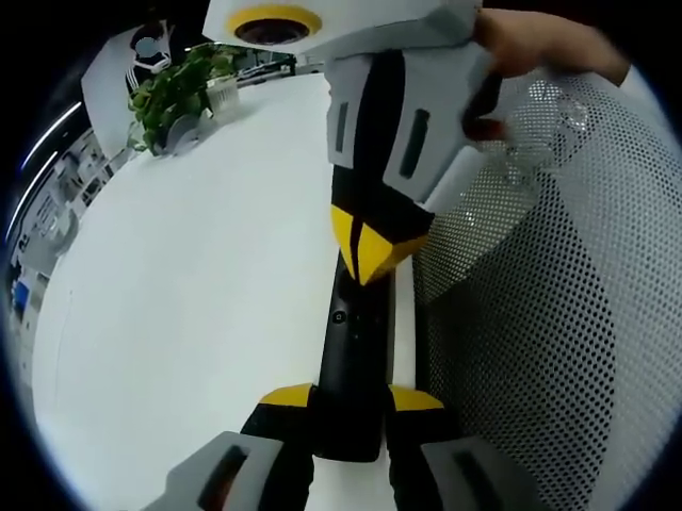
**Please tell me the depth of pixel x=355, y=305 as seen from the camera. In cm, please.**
13.6 cm.

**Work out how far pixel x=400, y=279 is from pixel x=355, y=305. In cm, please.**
4.6 cm.

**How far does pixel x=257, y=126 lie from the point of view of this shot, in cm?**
38.0 cm.

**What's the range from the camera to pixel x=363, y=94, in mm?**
76 mm.

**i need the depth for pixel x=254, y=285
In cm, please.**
16.6 cm.

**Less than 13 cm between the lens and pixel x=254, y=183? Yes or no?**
No.

